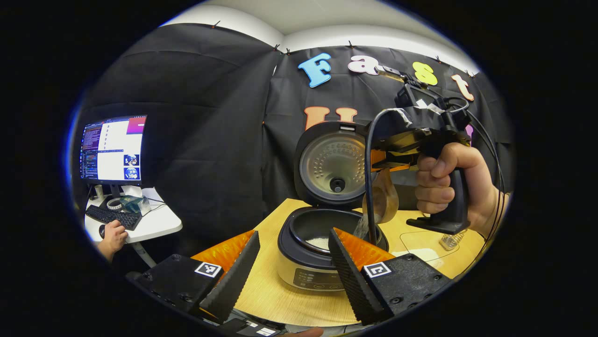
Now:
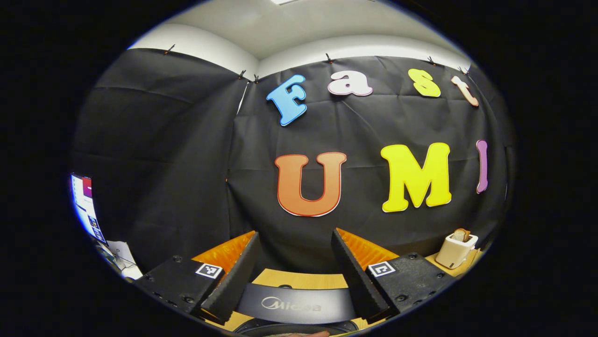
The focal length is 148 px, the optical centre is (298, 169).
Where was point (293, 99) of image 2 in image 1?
[320, 70]
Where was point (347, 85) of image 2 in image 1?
[363, 66]
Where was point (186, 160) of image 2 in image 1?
[233, 106]
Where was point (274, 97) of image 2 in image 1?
[304, 67]
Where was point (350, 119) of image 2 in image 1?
[362, 88]
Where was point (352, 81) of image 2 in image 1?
[367, 63]
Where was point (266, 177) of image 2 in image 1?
[296, 120]
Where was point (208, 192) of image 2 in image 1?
[248, 131]
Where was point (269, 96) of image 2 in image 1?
[300, 66]
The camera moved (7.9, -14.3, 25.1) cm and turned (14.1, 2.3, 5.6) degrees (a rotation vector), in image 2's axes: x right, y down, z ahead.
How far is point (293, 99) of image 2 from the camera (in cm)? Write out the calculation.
In image 1: (320, 70)
Lens distortion: too large to triangulate
Depth by eye ≈ 71.9 cm
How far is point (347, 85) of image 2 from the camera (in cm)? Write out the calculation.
In image 1: (363, 66)
Lens distortion: too large to triangulate
Depth by eye ≈ 59.9 cm
